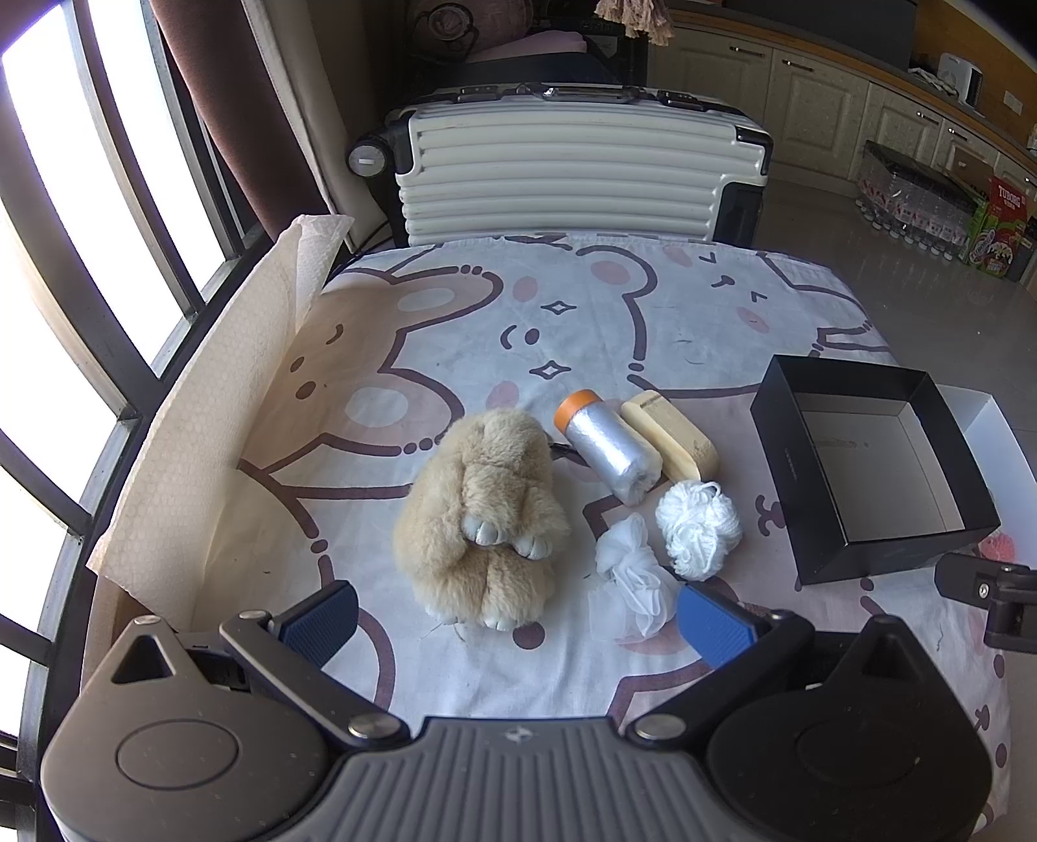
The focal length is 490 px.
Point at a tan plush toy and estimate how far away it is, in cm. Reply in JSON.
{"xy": [480, 524], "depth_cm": 28.6}
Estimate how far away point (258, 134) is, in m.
0.403
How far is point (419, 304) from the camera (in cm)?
53.4
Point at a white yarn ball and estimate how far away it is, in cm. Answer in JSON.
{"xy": [697, 519], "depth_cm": 31.3}
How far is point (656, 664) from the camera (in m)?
0.299
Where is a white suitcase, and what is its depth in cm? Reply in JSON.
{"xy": [487, 159], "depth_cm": 50.7}
